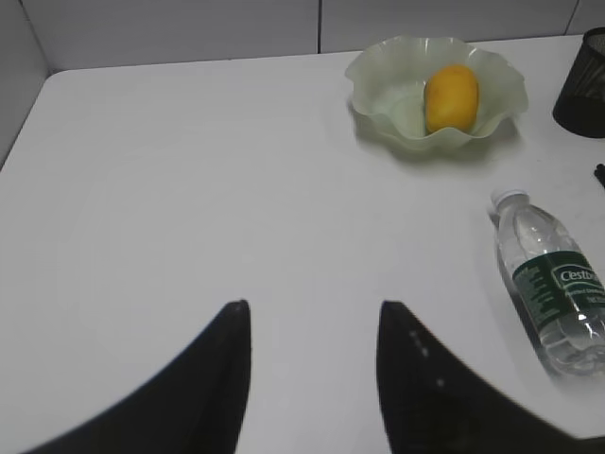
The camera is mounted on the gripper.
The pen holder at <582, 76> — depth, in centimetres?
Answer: 53 cm
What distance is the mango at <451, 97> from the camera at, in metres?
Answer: 0.53 m
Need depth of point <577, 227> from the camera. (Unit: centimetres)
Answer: 46 cm
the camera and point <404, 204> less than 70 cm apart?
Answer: yes
